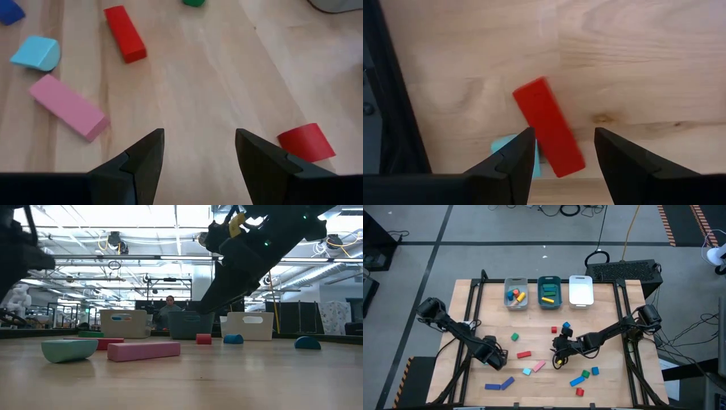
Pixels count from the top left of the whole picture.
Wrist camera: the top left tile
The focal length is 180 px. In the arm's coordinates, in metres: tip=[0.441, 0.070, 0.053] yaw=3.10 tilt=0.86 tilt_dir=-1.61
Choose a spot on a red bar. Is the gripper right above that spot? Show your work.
Red bar: at (125, 33)
Going straight down, the gripper lands at: (195, 155)
Error right in the picture ≈ -0.072 m
Error up in the picture ≈ 0.126 m
Picture right, in the arm's axes = (cos(yaw), sin(yaw)) = (cos(3.10), sin(3.10)) = (-0.999, 0.042)
Picture up, in the arm's axes = (-sin(yaw), cos(yaw)) = (-0.042, -0.999)
Move = error right * picture right + error up * picture up = -0.072 * (-0.999, 0.042) + 0.126 * (-0.042, -0.999) = (0.067, -0.129) m
Target = tip + move = (0.441, 0.070) + (0.067, -0.129) = (0.508, -0.059) m
Distance to move = sqrt(0.067^2 + (-0.129)^2) = 0.145 m
Lined up (within 0.02 m)? 0.145 >= 0.02, so no
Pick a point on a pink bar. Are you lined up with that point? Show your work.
Pink bar: at (67, 107)
Going straight down, the gripper lands at: (195, 155)
Error right in the picture ≈ -0.109 m
Error up in the picture ≈ 0.036 m
Picture right, in the arm's axes = (cos(yaw), sin(yaw)) = (cos(3.10), sin(3.10)) = (-0.999, 0.042)
Picture up, in the arm's axes = (-sin(yaw), cos(yaw)) = (-0.042, -0.999)
Move = error right * picture right + error up * picture up = -0.109 * (-0.999, 0.042) + 0.036 * (-0.042, -0.999) = (0.107, -0.041) m
Target = tip + move = (0.441, 0.070) + (0.107, -0.041) = (0.548, 0.029) m
Distance to move = sqrt(0.107^2 + (-0.041)^2) = 0.115 m
Lined up (within 0.02 m)? 0.115 >= 0.02, so no
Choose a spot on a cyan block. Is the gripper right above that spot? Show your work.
Cyan block: at (35, 51)
Going straight down, the gripper lands at: (195, 155)
Error right in the picture ≈ -0.154 m
Error up in the picture ≈ 0.093 m
Picture right, in the arm's axes = (cos(yaw), sin(yaw)) = (cos(3.10), sin(3.10)) = (-0.999, 0.042)
Picture up, in the arm's axes = (-sin(yaw), cos(yaw)) = (-0.042, -0.999)
Move = error right * picture right + error up * picture up = -0.154 * (-0.999, 0.042) + 0.093 * (-0.042, -0.999) = (0.150, -0.099) m
Target = tip + move = (0.441, 0.070) + (0.150, -0.099) = (0.591, -0.029) m
Distance to move = sqrt(0.150^2 + (-0.099)^2) = 0.180 m
Lined up (within 0.02 m)? 0.180 >= 0.02, so no
